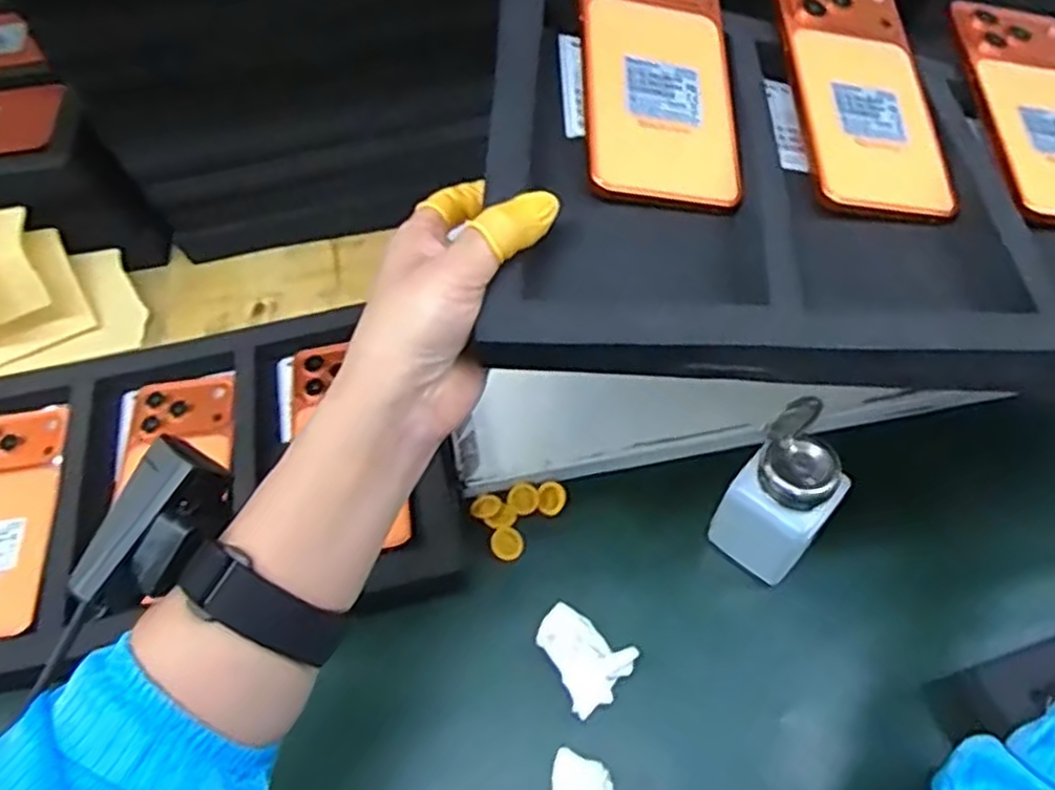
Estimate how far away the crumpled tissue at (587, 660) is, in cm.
44.5
